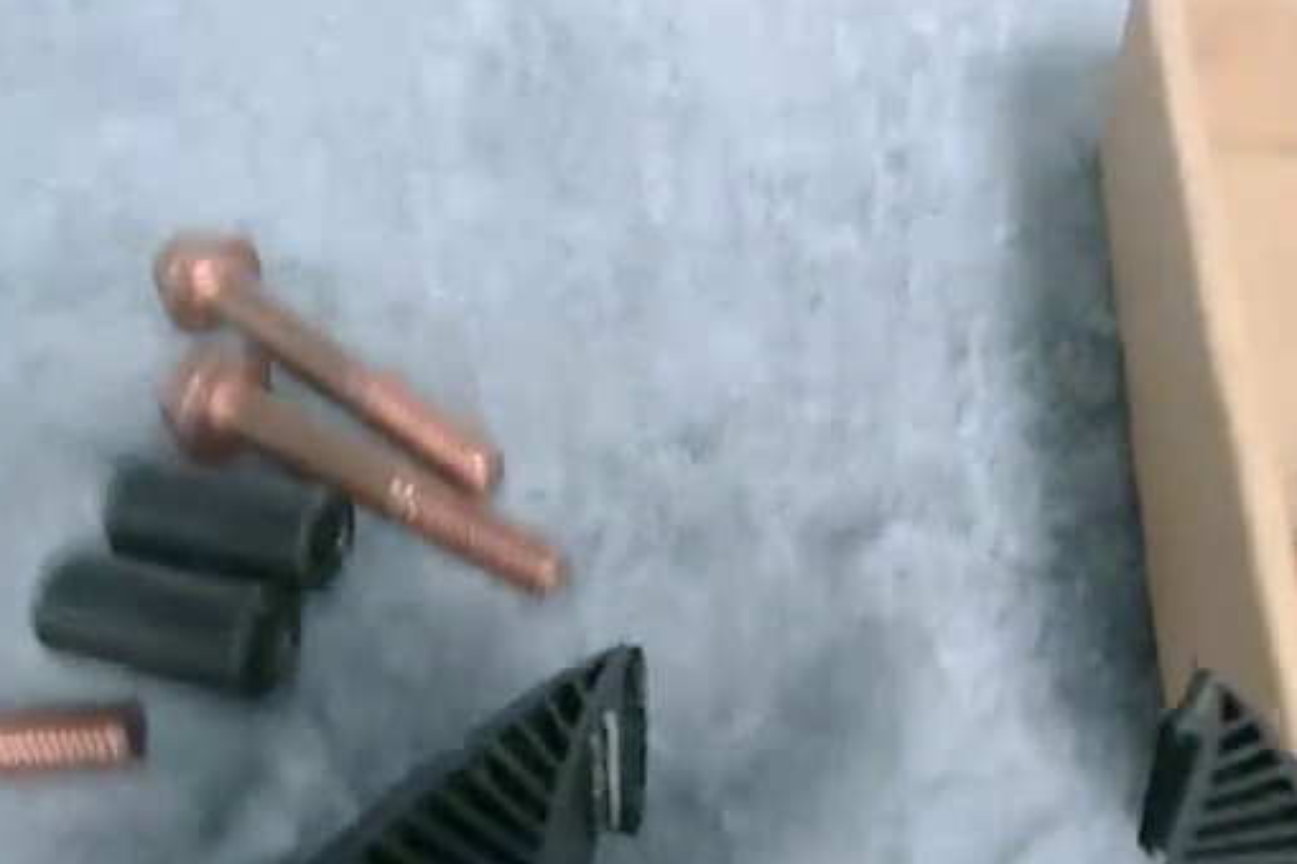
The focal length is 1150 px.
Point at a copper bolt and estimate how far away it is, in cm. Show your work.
Position in the image: (207, 273)
Opposite edges: (159, 252), (447, 416)
Span in the image = sqrt((447 - 159)^2 + (416 - 252)^2) = 331 px
Real span ≈ 6.0 cm
Depth = focal length * real span / span in the image = 1150 * 6.0 / 331 = 20.8 cm
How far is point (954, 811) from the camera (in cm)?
16.7
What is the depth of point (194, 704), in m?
0.174
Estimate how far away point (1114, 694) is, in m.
0.177
